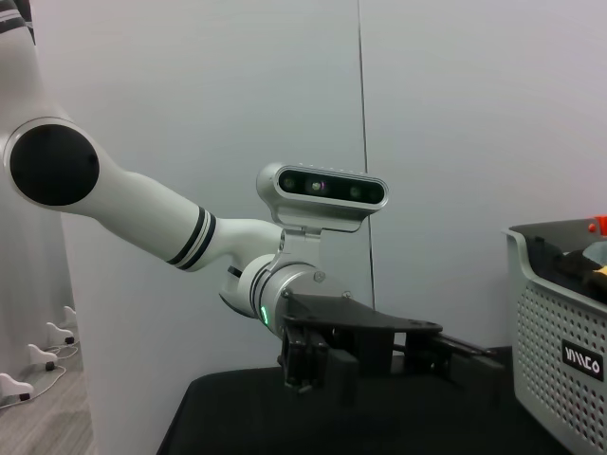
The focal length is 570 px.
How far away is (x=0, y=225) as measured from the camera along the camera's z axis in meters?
3.199

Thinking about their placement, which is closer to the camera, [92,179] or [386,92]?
[92,179]

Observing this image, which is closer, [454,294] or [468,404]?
[468,404]

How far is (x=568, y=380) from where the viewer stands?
0.535 metres

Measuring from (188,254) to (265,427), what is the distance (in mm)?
272

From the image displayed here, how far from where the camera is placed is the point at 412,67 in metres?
0.791

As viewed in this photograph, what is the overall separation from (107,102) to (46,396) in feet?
8.608

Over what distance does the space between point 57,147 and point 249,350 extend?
50.1 centimetres

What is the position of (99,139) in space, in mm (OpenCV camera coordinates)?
(-282, -120, 775)

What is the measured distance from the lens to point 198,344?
829mm

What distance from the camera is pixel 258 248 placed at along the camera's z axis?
1.657 feet

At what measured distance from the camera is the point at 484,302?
0.871 m

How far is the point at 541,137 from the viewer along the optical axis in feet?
2.717

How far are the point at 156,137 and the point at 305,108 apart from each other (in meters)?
0.208

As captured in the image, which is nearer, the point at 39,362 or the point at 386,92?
the point at 386,92

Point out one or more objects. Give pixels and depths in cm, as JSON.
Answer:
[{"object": "storage box", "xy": [560, 351], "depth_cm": 54.3}]

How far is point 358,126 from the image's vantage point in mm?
803

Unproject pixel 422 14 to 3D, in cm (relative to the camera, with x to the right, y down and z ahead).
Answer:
(15.1, -28.8, 77.7)
